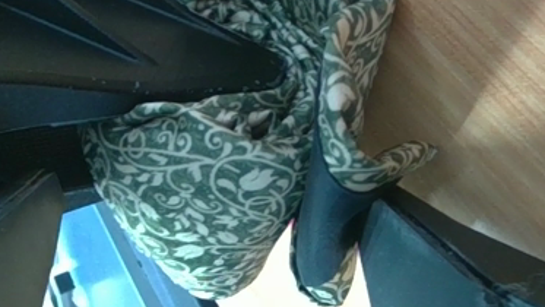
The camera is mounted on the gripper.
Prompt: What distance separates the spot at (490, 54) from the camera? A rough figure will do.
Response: approx. 5 inches

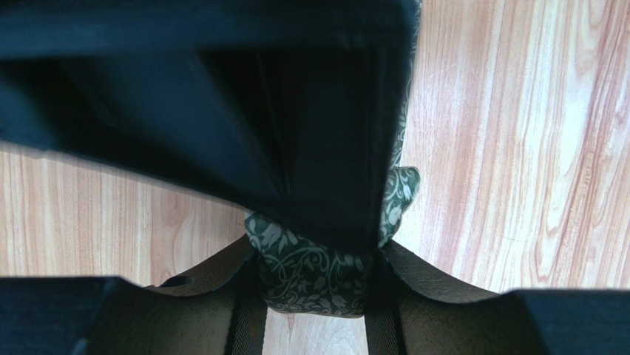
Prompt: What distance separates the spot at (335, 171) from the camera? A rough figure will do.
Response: approx. 3 inches

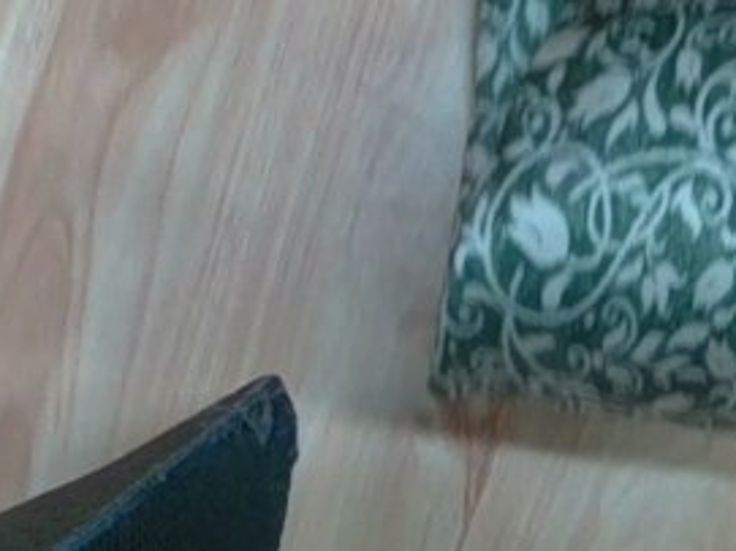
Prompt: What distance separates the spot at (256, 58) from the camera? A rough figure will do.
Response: approx. 7 inches

